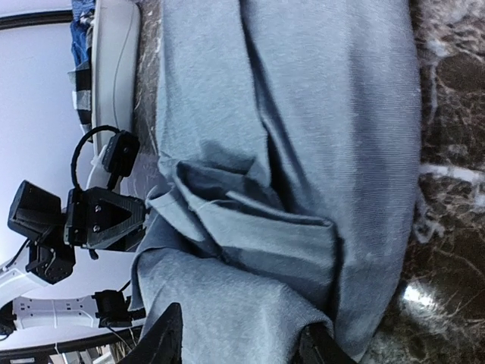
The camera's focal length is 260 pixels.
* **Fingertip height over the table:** 4.3 cm
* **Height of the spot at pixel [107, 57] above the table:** 5.6 cm
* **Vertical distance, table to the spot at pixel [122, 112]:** 2.4 cm
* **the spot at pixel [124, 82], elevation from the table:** 2.3 cm
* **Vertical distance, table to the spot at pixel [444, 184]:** 0.0 cm
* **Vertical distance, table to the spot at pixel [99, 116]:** 6.8 cm
